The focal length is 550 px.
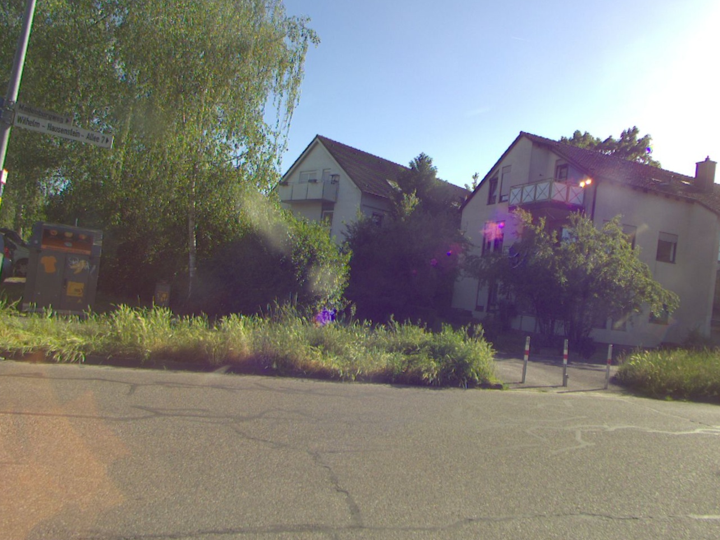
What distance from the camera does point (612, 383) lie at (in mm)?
12874

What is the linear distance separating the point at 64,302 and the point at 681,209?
25350mm

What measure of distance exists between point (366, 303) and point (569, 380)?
10205 millimetres

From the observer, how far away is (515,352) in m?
16.8

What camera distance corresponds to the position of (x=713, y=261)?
945 inches

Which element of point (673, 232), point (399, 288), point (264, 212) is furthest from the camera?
point (673, 232)

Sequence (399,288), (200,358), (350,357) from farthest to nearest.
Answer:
1. (399,288)
2. (350,357)
3. (200,358)

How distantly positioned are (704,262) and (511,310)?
911 cm

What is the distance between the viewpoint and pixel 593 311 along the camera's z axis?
788 inches

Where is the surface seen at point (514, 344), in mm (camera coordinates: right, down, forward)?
(5796, 2676, 20436)

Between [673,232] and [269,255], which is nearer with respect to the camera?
[269,255]

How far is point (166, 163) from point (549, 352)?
43.4 ft

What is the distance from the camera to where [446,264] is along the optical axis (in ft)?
71.3

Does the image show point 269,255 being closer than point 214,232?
Yes

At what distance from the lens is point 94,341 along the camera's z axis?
27.9ft

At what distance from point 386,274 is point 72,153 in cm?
1075

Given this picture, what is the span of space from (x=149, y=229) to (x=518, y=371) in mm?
10887

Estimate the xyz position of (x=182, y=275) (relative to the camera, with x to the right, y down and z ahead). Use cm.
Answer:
(-482, 15, 1536)

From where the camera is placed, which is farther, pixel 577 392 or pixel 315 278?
pixel 315 278

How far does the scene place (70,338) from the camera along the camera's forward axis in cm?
878

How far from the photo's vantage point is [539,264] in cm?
2204

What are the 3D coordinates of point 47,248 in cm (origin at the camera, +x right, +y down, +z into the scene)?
(-604, -38, 1107)

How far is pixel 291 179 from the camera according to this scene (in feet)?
133
